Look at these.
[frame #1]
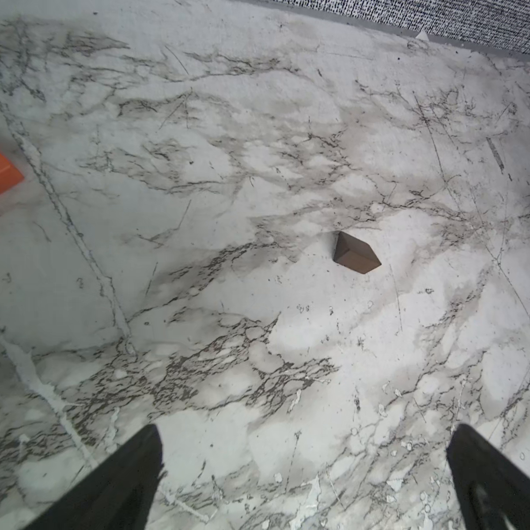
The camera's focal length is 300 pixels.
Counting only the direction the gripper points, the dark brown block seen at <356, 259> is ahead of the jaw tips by 14.6 cm.
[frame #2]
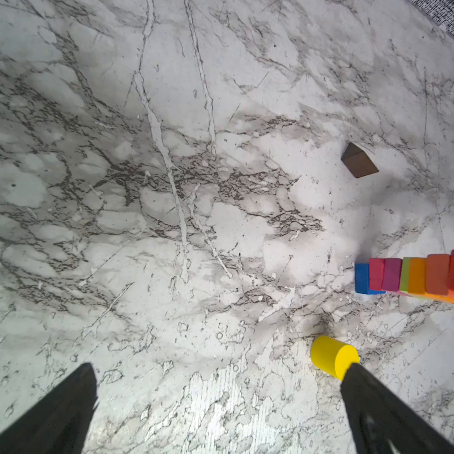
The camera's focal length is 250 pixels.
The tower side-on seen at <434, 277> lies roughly 20.1 cm from the fingertips.
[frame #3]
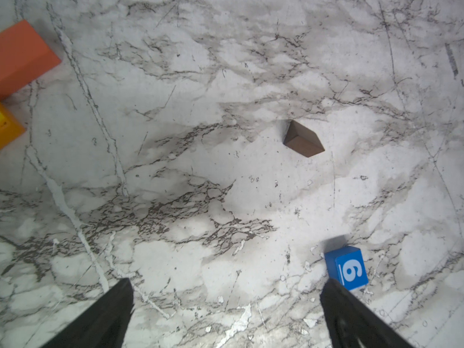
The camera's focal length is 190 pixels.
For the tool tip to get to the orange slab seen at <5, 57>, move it 16.4 cm to the left, 9.8 cm up and 10.9 cm forward.
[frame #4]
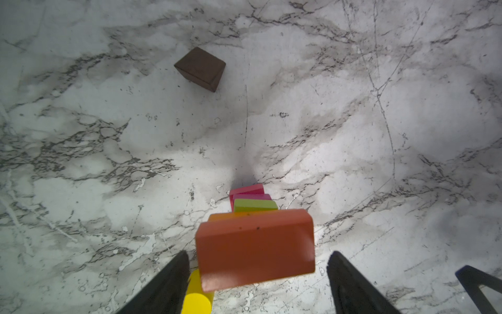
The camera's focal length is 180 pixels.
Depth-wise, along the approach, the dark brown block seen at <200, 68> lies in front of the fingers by 9.7 cm.
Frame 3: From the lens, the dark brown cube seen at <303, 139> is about 17.2 cm away.
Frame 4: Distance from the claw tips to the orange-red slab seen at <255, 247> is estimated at 1.2 cm.
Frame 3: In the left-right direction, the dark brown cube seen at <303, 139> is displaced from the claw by 7.0 cm to the right.
